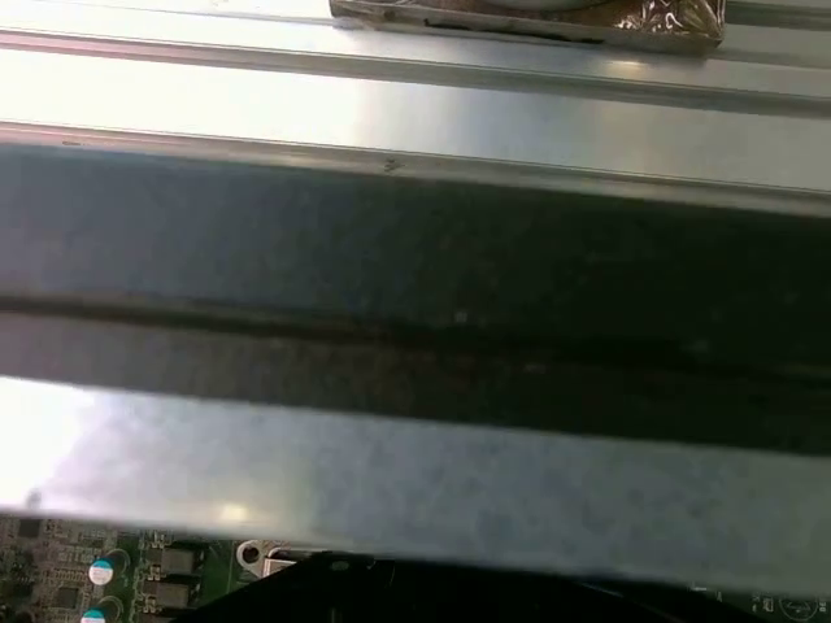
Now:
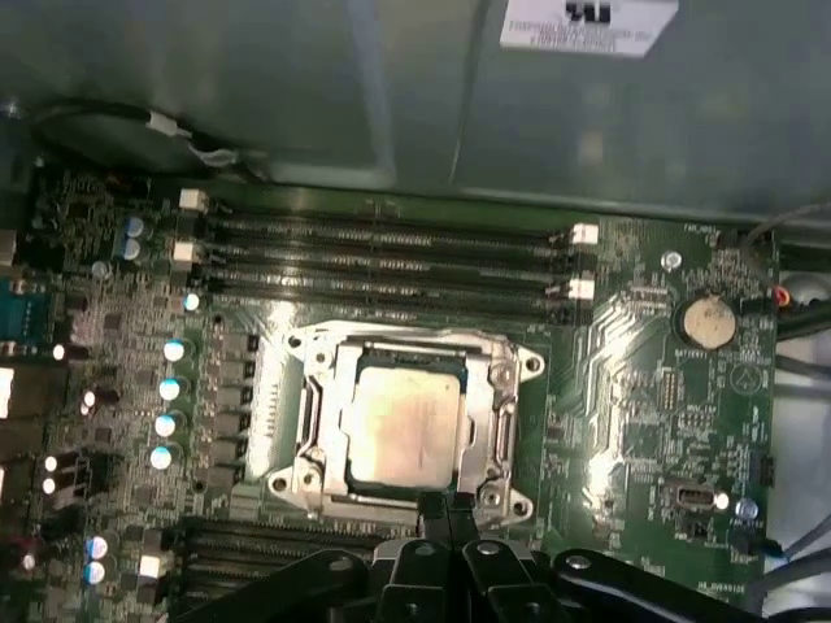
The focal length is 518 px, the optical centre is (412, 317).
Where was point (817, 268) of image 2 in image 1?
out of view
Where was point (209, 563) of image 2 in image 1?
out of view
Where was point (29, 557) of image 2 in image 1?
out of view
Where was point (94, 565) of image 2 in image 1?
out of view
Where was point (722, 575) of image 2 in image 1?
out of view
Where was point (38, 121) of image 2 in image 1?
out of view
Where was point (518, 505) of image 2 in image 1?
out of view
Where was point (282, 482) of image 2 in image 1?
out of view
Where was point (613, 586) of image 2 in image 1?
on the gripper
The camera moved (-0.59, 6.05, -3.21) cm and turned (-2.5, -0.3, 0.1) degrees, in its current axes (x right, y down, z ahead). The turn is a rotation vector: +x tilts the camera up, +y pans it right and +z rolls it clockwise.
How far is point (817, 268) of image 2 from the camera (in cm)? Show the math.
In image 1: out of view, so can't triangulate
Depth by eye ≈ 21.9 cm
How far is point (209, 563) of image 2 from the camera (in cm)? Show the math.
In image 1: out of view, so can't triangulate
Depth by eye ≈ 19.6 cm
